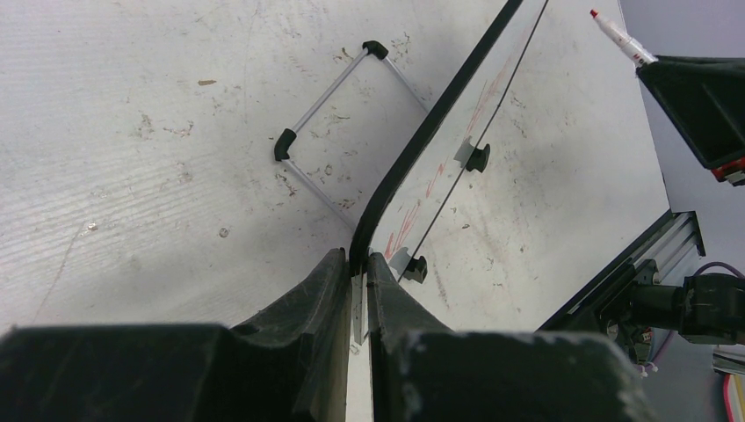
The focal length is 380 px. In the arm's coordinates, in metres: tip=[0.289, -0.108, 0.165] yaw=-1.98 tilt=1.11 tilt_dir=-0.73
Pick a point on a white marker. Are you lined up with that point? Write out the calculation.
White marker: at (632, 48)
Going straight down, the gripper lands at: (249, 260)
Gap right in the picture ~ 0.210 m
Gap up in the picture ~ 0.150 m
Picture right, in the arm's axes = (cos(yaw), sin(yaw)) = (cos(-1.98), sin(-1.98)) = (-0.398, -0.917)
Picture up, in the arm's axes = (-sin(yaw), cos(yaw)) = (0.917, -0.398)
Move = gap right * picture right + gap up * picture up = 0.210 * (-0.398, -0.917) + 0.150 * (0.917, -0.398) = (0.054, -0.252) m
Target = tip + move = (0.289, -0.108) + (0.054, -0.252) = (0.343, -0.360) m
Distance to move = sqrt(0.054**2 + (-0.252)**2) = 0.258 m
Lined up (within 0.02 m)? 0.258 >= 0.02, so no
